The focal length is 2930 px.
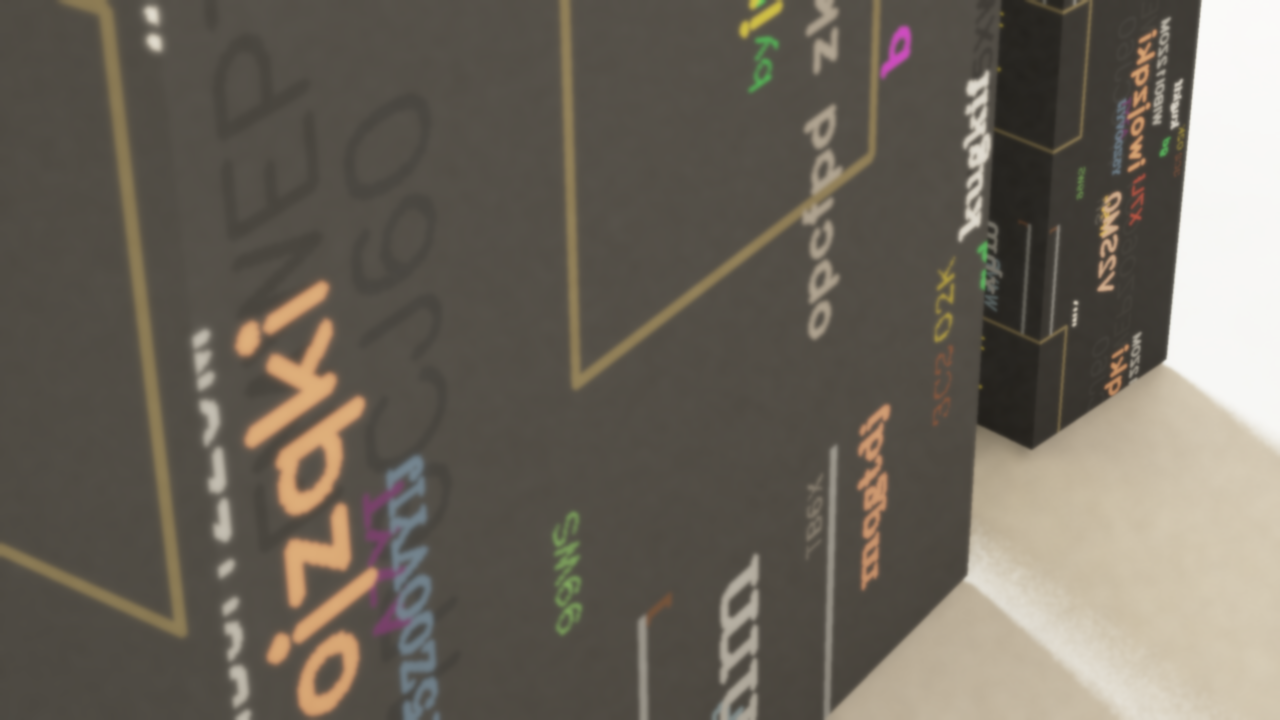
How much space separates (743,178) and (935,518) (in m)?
0.098

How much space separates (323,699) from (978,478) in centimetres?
18.8

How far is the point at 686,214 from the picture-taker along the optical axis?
34.7 cm

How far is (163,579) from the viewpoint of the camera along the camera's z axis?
29.7cm

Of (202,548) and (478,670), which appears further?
(478,670)

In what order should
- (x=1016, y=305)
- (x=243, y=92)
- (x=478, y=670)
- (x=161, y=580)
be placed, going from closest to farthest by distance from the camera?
1. (x=243, y=92)
2. (x=161, y=580)
3. (x=478, y=670)
4. (x=1016, y=305)

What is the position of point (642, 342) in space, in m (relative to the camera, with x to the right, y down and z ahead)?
(0.000, -0.002, 0.348)

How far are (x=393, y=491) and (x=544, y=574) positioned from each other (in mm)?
37

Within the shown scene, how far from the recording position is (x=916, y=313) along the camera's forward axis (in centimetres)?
41.0

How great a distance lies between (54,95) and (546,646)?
107mm

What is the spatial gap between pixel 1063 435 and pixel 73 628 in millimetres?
221

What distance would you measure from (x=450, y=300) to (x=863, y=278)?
0.314ft

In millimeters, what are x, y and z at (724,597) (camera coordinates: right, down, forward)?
(11, 31, 386)

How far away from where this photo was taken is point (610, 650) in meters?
0.364

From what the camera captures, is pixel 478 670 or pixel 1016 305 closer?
pixel 478 670

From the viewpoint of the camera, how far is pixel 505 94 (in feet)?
1.009

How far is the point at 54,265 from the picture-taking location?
11.16 inches

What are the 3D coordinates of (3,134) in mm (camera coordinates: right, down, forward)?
(-61, -21, 279)

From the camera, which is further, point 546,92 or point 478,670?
point 478,670

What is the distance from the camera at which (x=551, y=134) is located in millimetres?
317

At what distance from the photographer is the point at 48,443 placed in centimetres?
29.8

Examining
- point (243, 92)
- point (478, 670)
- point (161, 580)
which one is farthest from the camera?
point (478, 670)

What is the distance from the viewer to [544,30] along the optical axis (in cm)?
31.0
